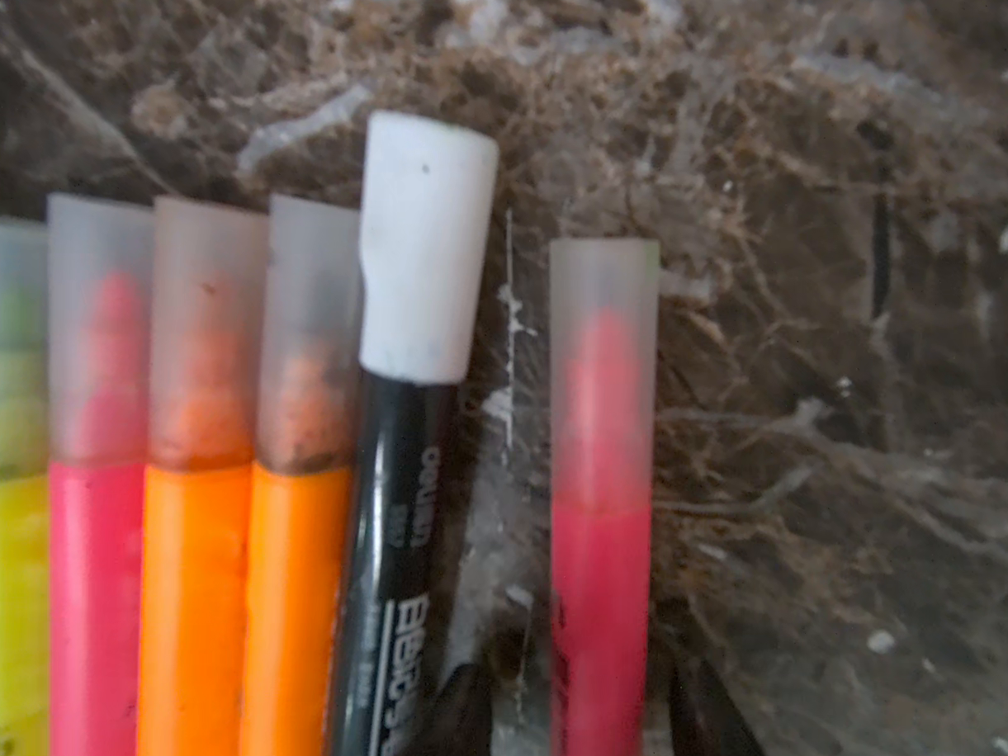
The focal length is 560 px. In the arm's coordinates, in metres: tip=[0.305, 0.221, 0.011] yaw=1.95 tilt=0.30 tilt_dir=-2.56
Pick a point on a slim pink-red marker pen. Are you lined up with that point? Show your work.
Slim pink-red marker pen: at (599, 570)
Where the gripper would land: (582, 692)
Error right in the image ~ 0.003 m
Error up in the image ~ 0.028 m
Image right, in the arm's axes = (cos(yaw), sin(yaw)) = (cos(1.95), sin(1.95)) = (-0.370, 0.929)
Image up, in the arm's axes = (-sin(yaw), cos(yaw)) = (-0.929, -0.370)
Move = error right * image right + error up * image up = 0.003 * (-0.370, 0.929) + 0.028 * (-0.929, -0.370) = (-0.027, -0.008) m
Goal = tip + move = (0.305, 0.221) + (-0.027, -0.008) = (0.278, 0.213) m
Length of the move = sqrt((-0.027)**2 + (-0.008)**2) = 0.028 m
Lined up (within 0.02 m)? 0.028 >= 0.02, so no
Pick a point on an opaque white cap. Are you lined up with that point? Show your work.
Opaque white cap: at (429, 253)
Where the gripper would land: (582, 692)
Error right in the image ~ -0.020 m
Error up in the image ~ 0.068 m
Image right, in the arm's axes = (cos(yaw), sin(yaw)) = (cos(1.95), sin(1.95)) = (-0.370, 0.929)
Image up, in the arm's axes = (-sin(yaw), cos(yaw)) = (-0.929, -0.370)
Move = error right * image right + error up * image up = -0.020 * (-0.370, 0.929) + 0.068 * (-0.929, -0.370) = (-0.056, -0.044) m
Goal = tip + move = (0.305, 0.221) + (-0.056, -0.044) = (0.249, 0.177) m
Length of the move = sqrt((-0.056)**2 + (-0.044)**2) = 0.071 m
Lined up (within 0.02 m)? 0.071 >= 0.02, so no
